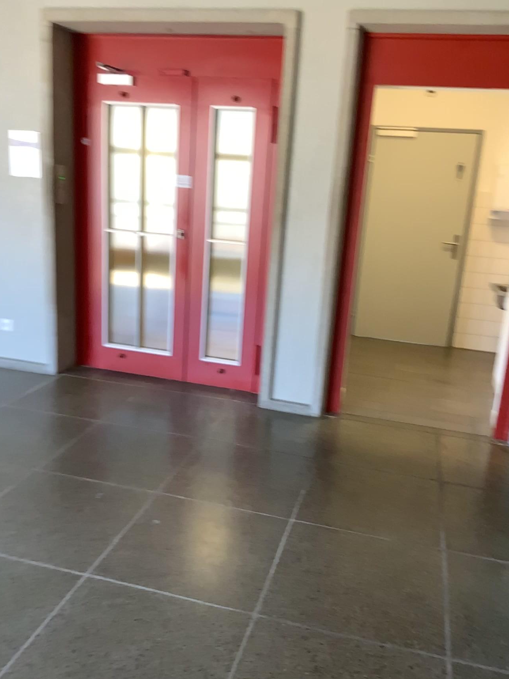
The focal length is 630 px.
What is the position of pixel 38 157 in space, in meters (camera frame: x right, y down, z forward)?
(-1.50, -1.26, 4.37)

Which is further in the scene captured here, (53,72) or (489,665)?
(53,72)

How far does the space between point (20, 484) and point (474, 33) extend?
339cm

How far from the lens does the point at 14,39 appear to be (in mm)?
4222

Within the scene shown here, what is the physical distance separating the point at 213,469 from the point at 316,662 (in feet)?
4.62

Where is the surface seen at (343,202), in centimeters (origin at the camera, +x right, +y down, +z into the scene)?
(55, -84, 390)

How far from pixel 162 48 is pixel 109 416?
2453mm

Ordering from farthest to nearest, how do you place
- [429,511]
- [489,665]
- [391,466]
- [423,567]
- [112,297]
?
[112,297]
[391,466]
[429,511]
[423,567]
[489,665]

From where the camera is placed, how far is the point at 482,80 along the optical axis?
364 cm

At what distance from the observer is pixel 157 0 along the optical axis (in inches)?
154

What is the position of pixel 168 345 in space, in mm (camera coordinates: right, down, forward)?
(-642, 40, 4744)

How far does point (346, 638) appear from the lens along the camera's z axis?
220 cm

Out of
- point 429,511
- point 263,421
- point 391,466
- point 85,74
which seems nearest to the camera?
point 429,511

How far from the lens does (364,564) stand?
2.64m

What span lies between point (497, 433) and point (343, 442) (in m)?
0.95

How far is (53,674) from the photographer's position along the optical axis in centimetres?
198

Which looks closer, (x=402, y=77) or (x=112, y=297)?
(x=402, y=77)

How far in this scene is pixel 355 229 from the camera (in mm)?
4052

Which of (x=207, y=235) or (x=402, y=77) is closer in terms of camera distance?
(x=402, y=77)

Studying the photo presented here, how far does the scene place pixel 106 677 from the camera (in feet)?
6.49

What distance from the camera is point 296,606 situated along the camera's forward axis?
92.6 inches

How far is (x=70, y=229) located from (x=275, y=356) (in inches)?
69.2

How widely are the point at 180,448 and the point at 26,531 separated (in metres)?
1.08
